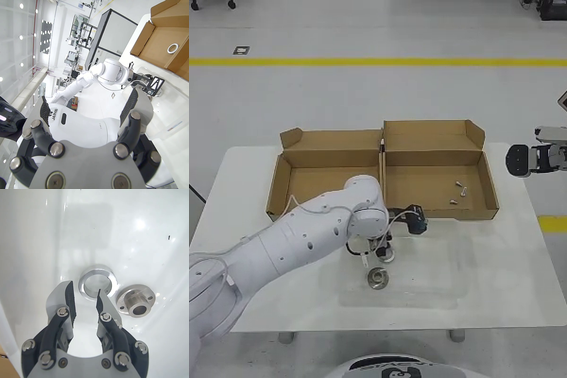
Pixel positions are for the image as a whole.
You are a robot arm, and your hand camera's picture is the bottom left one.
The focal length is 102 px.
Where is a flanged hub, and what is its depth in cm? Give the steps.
Position in the image: (135, 303)
Edges: (128, 315), (141, 284)
Size in pixels = sqrt((141 - 128)^2 + (315 - 284)^2) = 34 px
True size ≈ 4.8 cm
Distance from the camera = focal length * true size / size in pixels = 102 * 4.8 / 34 = 14.4 cm
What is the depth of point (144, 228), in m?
0.106
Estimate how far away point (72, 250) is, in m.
0.123
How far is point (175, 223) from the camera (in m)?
0.101
